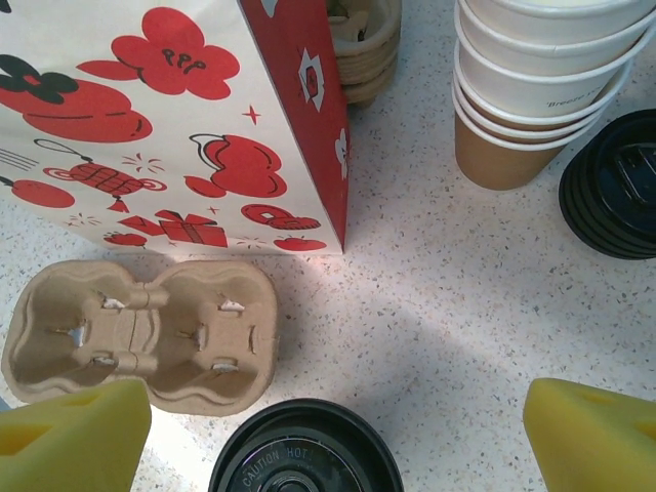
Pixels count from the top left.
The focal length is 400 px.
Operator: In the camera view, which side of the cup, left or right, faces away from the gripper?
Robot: right
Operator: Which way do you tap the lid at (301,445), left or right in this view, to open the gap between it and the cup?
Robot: left
